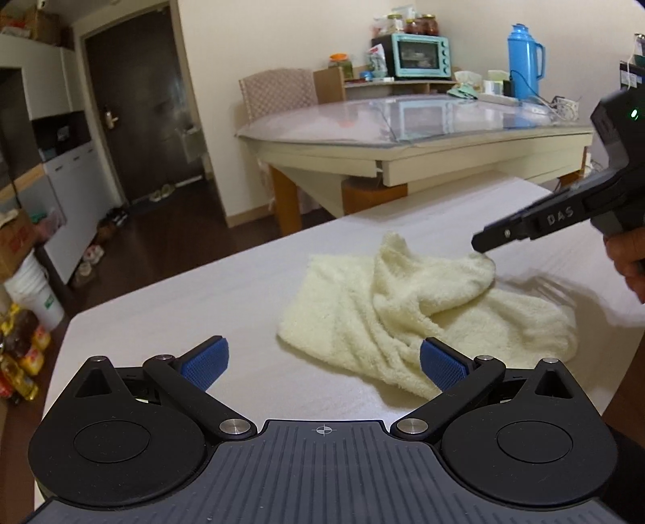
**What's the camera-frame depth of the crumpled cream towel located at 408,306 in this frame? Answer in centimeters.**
That's 21.0 cm.

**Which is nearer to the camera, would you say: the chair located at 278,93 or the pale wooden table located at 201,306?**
the pale wooden table

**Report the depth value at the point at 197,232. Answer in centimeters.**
Estimated at 199.4 cm.

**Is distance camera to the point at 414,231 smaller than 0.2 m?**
nope

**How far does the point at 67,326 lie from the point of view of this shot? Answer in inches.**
51.3 in, roughly.

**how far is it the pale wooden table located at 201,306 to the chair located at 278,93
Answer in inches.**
About 62.2 in apart.

